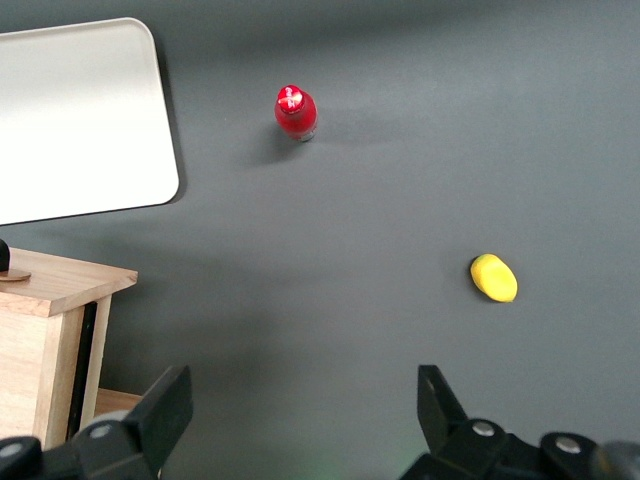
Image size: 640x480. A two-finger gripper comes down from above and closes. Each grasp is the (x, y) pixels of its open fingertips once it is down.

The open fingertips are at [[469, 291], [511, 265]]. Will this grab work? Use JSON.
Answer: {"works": true}

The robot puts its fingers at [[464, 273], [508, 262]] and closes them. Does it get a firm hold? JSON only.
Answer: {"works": true}

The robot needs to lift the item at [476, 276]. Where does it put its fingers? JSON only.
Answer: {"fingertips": [[470, 294], [509, 259]]}

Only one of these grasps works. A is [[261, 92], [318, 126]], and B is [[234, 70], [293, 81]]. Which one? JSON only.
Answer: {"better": "A", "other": "slips"}

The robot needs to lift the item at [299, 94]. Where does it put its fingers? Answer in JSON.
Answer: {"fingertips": [[270, 124], [320, 88]]}

